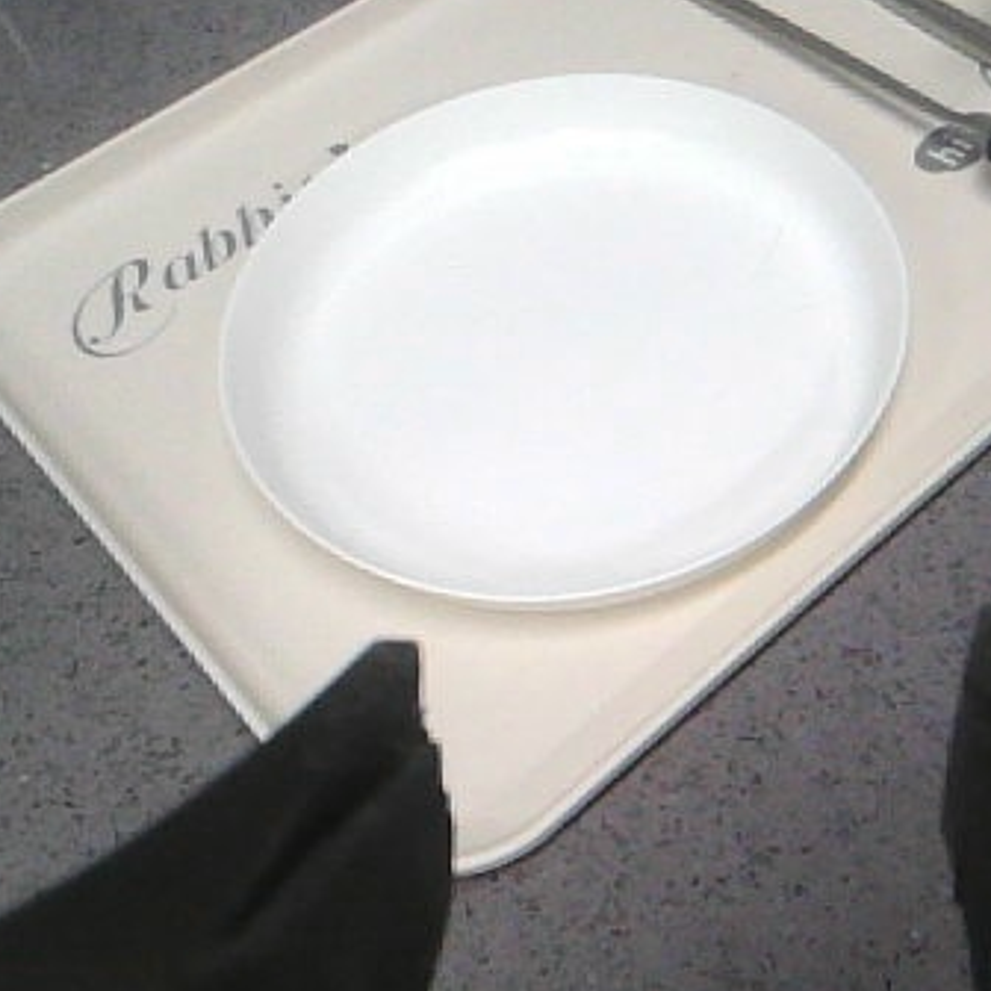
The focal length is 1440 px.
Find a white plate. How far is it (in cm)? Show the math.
Location: (567, 337)
Opposite edges: (224, 357), (904, 324)
Size in the image = √((904 − 224)² + (357 − 324)²) = 681 px
Physical size ≈ 18.1 cm
Depth = focal length × physical size ÷ size in the image = 1440 × 18.1 ÷ 681 = 38.3 cm
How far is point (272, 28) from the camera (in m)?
0.501
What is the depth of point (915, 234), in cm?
41.8
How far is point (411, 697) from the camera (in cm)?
10.6
